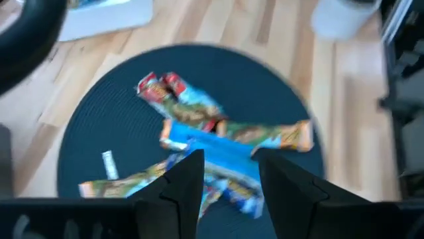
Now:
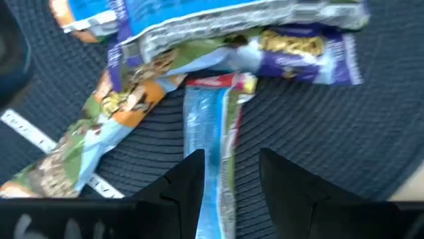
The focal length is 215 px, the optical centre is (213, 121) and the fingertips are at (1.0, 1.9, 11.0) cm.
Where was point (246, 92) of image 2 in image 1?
[214, 198]
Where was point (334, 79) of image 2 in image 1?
[249, 210]
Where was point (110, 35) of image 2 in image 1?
[174, 150]
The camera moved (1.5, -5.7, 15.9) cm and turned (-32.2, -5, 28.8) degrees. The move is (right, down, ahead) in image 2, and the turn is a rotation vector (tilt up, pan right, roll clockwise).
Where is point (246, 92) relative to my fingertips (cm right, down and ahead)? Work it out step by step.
In image 1: (214, 198)
Lens distortion: small
Corrected for the turn = (214, 198) rotated by (32.2, 5, -28.8) degrees = (238, 64)
Parallax in y = 64 - 92 = -28 px
Pixels from centre = 64 - 121 = -57 px
Depth = (focal length * move down - pixels from centre * move ahead) / parallax = (215 * (-5.7) - (-57) * 15.9) / (-28) = (-1225.5 - (-906.3)) / (-28) = -319.2 / (-28) = 11.4 cm
Right of the camera = (x - centre x) * depth / focal length = (246 - 213) * 11.4 / 215 = 1.7 cm
Down from the camera = (y - centre y) * depth / focal length = (92 - 121) * 11.4 / 215 = -1.5 cm
Offset = (right, down, depth) - fingertips = (1.7, -1.5, 11.4) - (1.0, 1.9, 11.0) = (0.7, -3.4, 0.4) cm
Between the fingers? no
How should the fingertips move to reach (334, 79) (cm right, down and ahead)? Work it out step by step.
In image 1: (249, 210)
Lens distortion: small
Corrected for the turn = (249, 210) rotated by (32.2, 5, -28.8) degrees = (274, 57)
Parallax in x = 274 - 334 = -60 px
Pixels from centre = 274 - 213 = 61 px
Depth = (focal length * move right - pixels from centre * move ahead) / parallax = (215 * 1.5 - 61 * 15.9) / (-60) = (322.5 - 969.9) / (-60) = -647.4 / (-60) = 10.8 cm
Right of the camera = (x - centre x) * depth / focal length = (334 - 213) * 10.8 / 215 = 6.1 cm
Down from the camera = (y - centre y) * depth / focal length = (79 - 121) * 10.8 / 215 = -2.1 cm
Offset = (right, down, depth) - fingertips = (6.1, -2.1, 10.8) - (1.0, 1.9, 11.0) = (5.1, -4.0, -0.2) cm
Between the fingers? no
